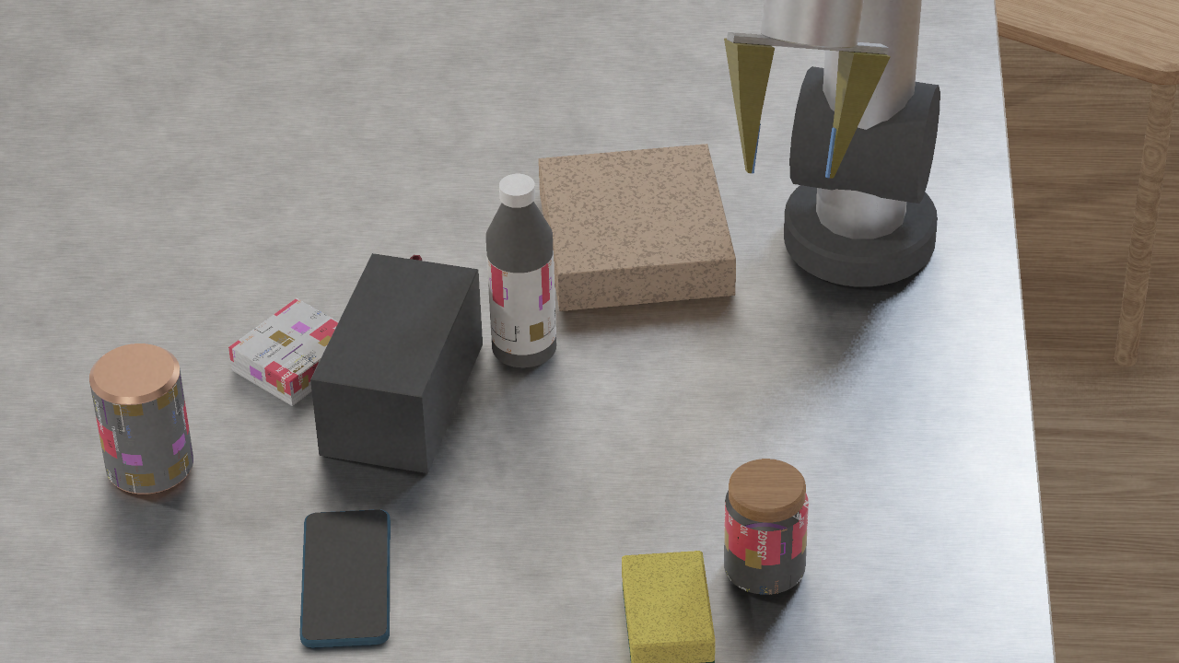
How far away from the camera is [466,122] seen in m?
2.733

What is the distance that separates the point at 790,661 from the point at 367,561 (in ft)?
1.161

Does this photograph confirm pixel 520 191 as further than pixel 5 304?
No

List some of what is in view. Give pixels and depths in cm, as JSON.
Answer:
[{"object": "can", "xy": [142, 418], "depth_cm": 229.0}, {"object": "bottle", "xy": [520, 277], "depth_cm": 239.4}]

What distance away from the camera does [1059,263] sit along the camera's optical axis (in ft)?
11.994

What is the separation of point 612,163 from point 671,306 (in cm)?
16.8

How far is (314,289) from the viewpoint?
100.27 inches

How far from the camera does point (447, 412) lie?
2395 mm

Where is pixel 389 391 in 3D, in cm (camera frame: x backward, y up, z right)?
(-231.1, -5.0, -16.5)

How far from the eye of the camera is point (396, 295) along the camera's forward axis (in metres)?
2.403

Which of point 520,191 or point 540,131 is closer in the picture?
point 520,191

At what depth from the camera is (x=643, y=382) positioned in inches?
96.22

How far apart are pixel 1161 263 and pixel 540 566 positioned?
1604mm

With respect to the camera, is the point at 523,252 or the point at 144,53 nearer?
the point at 523,252

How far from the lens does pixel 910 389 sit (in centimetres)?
243.1

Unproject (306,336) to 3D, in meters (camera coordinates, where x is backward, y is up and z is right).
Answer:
(-2.455, -0.004, -0.247)

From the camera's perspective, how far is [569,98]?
108.63 inches

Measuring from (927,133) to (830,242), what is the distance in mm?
140
